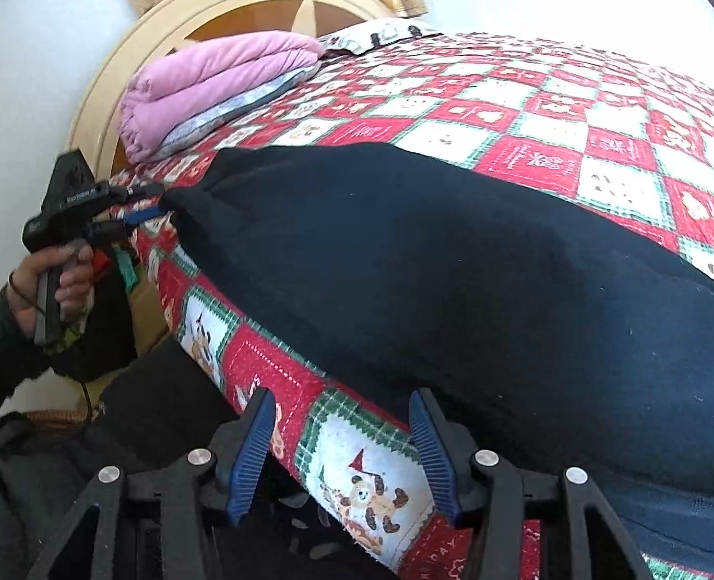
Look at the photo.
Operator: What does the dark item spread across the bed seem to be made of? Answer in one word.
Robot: Fabric
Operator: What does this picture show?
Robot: A dark piece of clothing is spread on a bed with a red and white patchwork-print cover, while a hand holds a black gripper device at its far end.
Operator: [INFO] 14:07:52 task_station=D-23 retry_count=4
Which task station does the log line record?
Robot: The log line records task station D-23.
Operator: Determine whether the folded pink blanket located at (217, 83) is positioned at a distance of less than 39 centimetres from the camera. True or false?
Robot: False
Operator: The pants located at (441, 276): less than 10 centimetres from camera? True or false?
Robot: False
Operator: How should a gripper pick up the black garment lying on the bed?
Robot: Pinch a loose edge of the cloth firmly and lift it slowly so it doesn't slip or bunch up.
